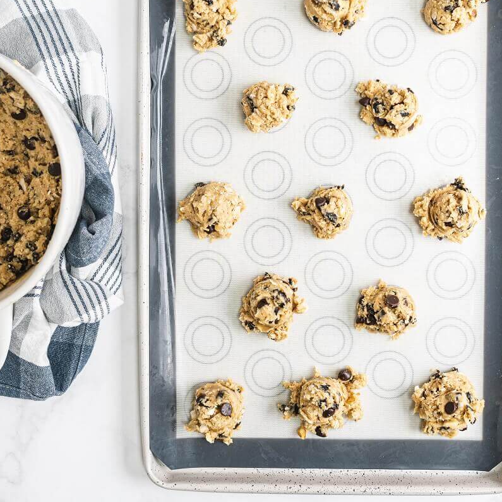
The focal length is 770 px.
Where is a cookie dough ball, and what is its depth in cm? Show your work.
Pixel: (324, 401)
Endpoints: (283, 415), (365, 384)
Size in the image = √((365 - 283)² + (415 - 384)²) = 88 px
True size ≈ 7.1 cm
Depth = focal length × true size / size in the image = 770 × 7.1 / 88 = 62.1 cm
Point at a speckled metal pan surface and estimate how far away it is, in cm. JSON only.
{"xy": [495, 249], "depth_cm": 63.9}
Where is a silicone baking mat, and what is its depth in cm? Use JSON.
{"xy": [372, 188], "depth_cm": 63.9}
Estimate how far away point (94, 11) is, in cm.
64.7
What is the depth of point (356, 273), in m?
0.64
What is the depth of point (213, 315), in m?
0.64
